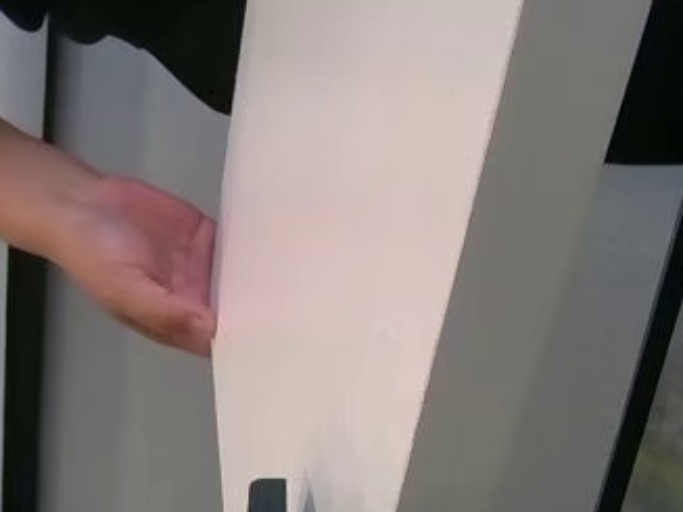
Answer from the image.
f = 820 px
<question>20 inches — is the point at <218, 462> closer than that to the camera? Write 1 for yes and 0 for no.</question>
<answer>0</answer>
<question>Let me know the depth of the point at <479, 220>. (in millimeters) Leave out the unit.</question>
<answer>100</answer>
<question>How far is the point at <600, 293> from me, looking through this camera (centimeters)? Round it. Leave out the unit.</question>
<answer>137</answer>
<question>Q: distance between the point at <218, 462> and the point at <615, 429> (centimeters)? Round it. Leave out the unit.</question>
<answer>70</answer>
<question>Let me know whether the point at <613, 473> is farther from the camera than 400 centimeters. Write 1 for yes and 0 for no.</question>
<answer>0</answer>
